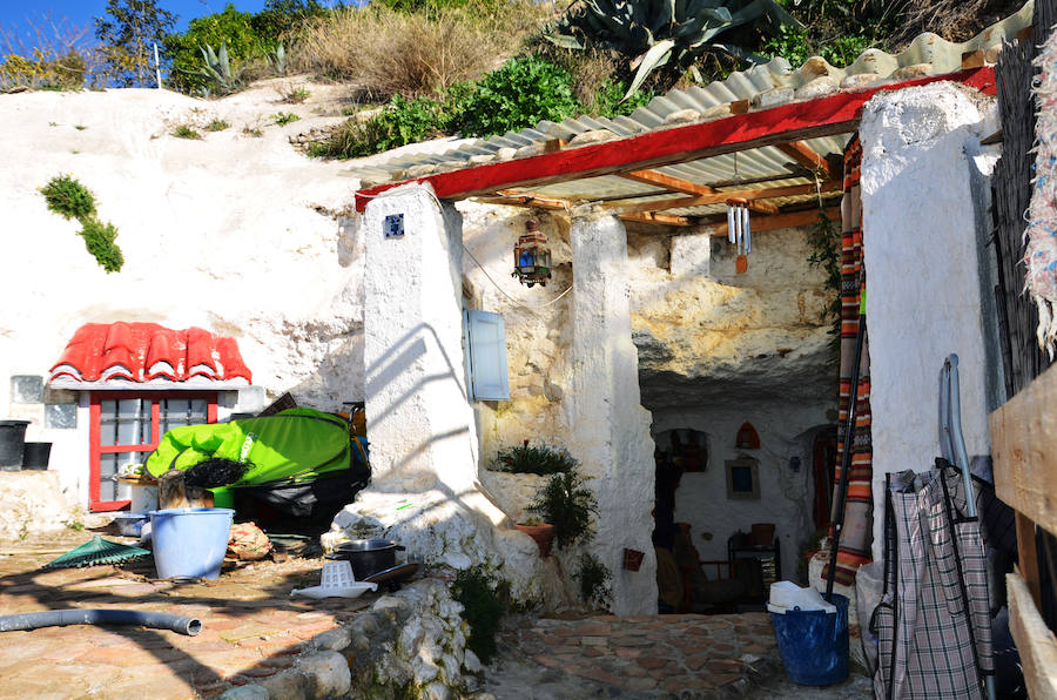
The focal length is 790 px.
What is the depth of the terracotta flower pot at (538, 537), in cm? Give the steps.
Edges: (517, 523), (547, 557)
Actual span ≈ 39.9 cm
Span in the image = √((547 - 517)² + (557 - 523)²) = 45 px
Distance = focal length × actual span / span in the image = 790 × 39.9 / 45 = 700.5 cm
